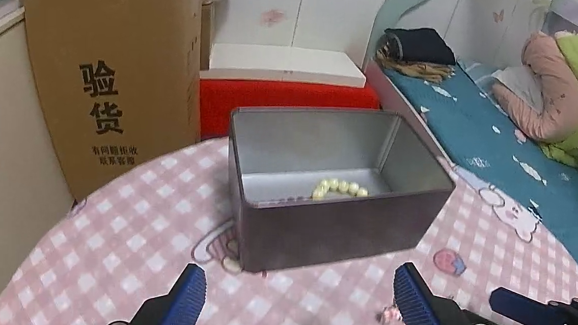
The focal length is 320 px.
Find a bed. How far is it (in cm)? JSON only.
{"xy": [504, 152], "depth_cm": 99.9}
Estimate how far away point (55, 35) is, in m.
0.529
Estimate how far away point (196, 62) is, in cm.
89.9
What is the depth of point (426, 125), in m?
1.052
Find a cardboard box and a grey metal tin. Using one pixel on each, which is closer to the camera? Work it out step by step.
Cardboard box: at (118, 76), depth ≈ 65.9 cm
Grey metal tin: at (331, 222), depth ≈ 18.5 cm
Comparison: 18.5 < 65.9
Answer: grey metal tin
